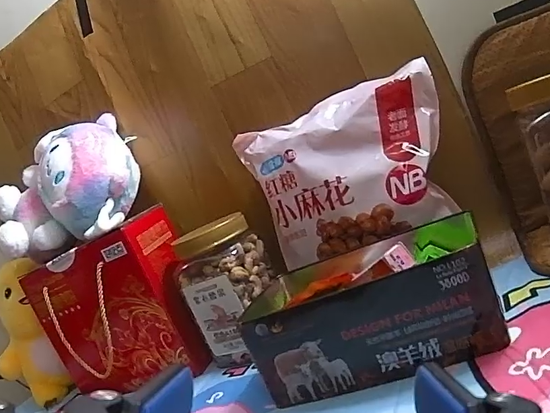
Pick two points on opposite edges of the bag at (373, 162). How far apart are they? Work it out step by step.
Physical span ≈ 19.4 cm
Edge pixels: (270, 206), (437, 135)
Span in pixels = √((437 - 270)² + (206 - 135)²) = 181 px
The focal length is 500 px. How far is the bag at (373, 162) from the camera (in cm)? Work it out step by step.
Depth = focal length · physical span / span in pixels = 500 · 19.4 / 181 = 53.6 cm
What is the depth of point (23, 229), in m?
0.57
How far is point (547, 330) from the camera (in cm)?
33.3
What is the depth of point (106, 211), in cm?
54.4
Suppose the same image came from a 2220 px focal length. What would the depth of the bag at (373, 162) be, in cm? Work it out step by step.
Depth = focal length · physical span / span in pixels = 2220 · 19.4 / 181 = 237.9 cm
